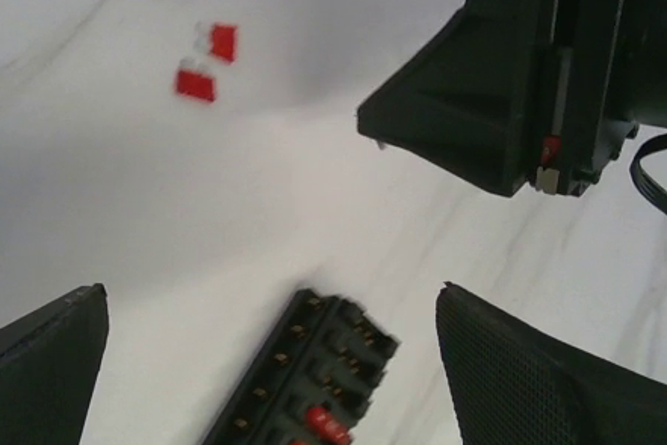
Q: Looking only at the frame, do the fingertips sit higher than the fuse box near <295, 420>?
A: yes
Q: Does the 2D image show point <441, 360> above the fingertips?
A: no
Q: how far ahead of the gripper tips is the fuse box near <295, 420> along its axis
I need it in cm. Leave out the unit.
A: 0.6
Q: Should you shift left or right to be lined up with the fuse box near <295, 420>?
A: right
